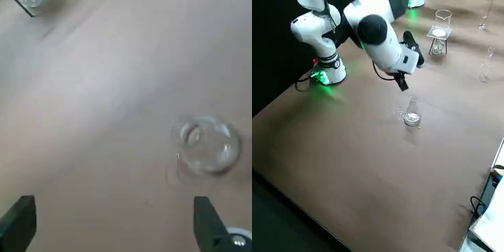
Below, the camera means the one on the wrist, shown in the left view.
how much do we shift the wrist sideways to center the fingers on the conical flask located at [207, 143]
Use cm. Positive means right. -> 13.1
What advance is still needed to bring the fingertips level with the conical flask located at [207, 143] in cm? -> 27.6
